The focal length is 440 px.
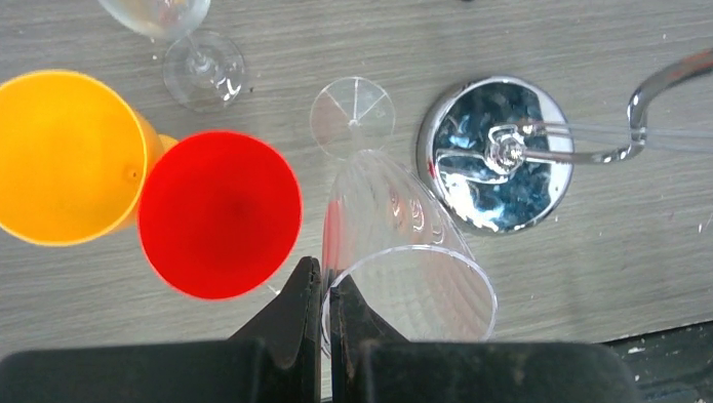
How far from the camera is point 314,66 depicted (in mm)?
395

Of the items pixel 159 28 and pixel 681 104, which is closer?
pixel 159 28

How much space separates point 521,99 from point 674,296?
0.263m

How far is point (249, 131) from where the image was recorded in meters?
0.384

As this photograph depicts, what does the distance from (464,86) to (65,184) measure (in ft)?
1.049

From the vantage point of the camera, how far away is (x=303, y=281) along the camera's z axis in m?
0.121

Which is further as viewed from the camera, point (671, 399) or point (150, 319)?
point (671, 399)

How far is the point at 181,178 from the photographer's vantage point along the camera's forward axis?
0.229 metres

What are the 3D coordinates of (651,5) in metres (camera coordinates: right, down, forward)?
(0.291, -0.193, 0.454)

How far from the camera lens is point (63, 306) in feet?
1.166

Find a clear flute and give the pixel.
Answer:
[196,66]

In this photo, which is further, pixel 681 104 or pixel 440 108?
pixel 681 104

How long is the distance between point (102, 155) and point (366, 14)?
0.254 metres

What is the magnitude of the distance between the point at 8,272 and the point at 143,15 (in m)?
0.277

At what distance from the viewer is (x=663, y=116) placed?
456 millimetres

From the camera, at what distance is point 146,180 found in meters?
0.213

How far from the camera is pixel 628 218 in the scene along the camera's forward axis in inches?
17.64

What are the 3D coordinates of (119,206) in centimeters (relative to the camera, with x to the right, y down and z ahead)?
(-14.6, 0.3, 26.6)
